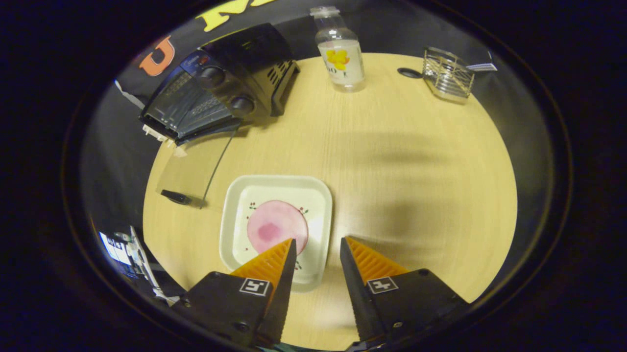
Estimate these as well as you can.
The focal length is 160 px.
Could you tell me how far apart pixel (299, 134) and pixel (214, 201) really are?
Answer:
7.6 inches
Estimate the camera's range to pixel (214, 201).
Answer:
9.2 inches
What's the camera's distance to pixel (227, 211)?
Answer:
8.0 inches
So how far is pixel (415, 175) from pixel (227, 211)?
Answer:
10.2 inches
